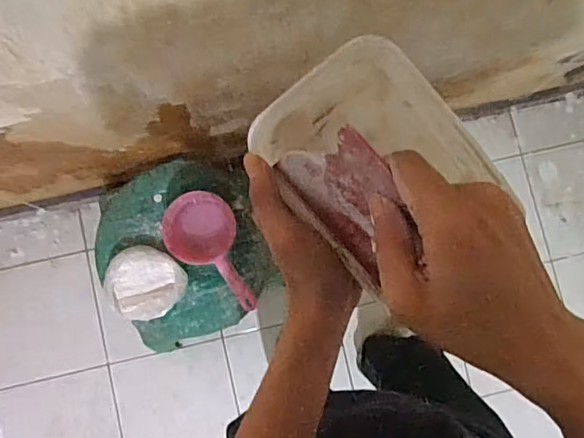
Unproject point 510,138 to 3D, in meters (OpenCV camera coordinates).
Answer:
(0.619, -0.229, 1.520)

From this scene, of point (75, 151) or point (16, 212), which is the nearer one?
point (75, 151)

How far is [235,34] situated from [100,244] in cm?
64.3

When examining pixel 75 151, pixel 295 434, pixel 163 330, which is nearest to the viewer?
pixel 295 434

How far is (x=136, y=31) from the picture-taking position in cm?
63.9

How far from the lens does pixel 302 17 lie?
27.99 inches

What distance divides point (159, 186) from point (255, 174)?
33.20 inches

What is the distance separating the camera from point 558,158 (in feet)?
5.002

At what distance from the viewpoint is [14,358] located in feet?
4.512

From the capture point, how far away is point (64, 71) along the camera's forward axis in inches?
27.21

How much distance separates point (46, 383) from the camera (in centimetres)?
138.0

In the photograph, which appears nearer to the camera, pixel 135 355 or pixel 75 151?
pixel 75 151

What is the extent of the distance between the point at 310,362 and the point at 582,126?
4.780 feet

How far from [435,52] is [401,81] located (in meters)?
0.629

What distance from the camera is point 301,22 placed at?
72.2 centimetres

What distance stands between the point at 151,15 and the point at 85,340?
1028 millimetres

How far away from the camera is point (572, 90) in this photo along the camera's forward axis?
4.954 ft

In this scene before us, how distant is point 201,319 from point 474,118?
3.077 feet

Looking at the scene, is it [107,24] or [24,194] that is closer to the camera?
[107,24]

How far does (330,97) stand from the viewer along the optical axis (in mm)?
385

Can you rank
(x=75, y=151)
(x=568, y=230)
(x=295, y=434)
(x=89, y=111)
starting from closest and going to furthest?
1. (x=295, y=434)
2. (x=89, y=111)
3. (x=75, y=151)
4. (x=568, y=230)

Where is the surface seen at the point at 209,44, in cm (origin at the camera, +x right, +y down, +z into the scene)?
(-11.2, -23.6, 72.3)

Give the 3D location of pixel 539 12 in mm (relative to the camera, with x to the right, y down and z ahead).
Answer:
(426, -356, 926)
